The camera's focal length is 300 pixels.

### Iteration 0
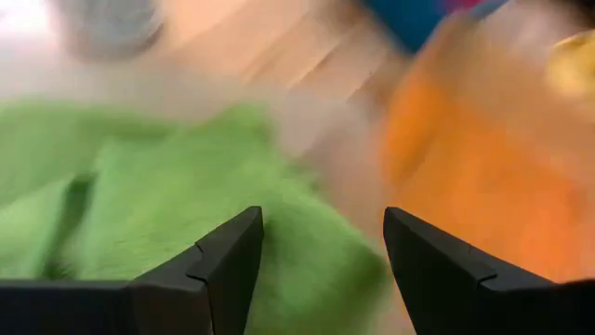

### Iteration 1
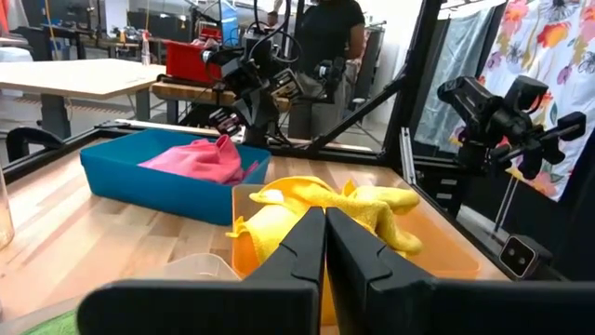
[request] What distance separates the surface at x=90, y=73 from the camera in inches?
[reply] Roughly 67.7 in from the viewpoint.
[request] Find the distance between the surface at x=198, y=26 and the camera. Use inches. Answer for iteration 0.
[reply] Estimated at 10.4 in.
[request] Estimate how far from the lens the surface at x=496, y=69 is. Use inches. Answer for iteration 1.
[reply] Approximately 99.0 in.
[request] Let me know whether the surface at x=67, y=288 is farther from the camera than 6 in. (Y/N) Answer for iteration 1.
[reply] Y.
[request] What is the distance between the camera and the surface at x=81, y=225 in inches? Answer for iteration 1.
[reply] Close to 15.4 in.
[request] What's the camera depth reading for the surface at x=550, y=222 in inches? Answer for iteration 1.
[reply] Roughly 77.0 in.
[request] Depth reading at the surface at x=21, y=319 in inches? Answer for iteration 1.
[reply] Looks like 10.2 in.
